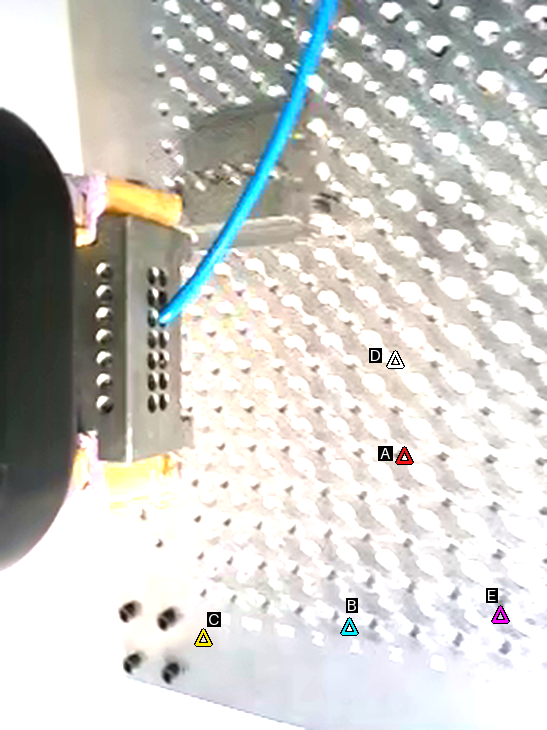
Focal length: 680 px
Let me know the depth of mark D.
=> about 309 mm
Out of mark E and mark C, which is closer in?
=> mark E
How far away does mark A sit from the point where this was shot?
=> about 313 mm
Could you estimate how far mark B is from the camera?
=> about 333 mm
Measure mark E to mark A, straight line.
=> about 75 mm
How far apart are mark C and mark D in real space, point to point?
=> about 190 mm
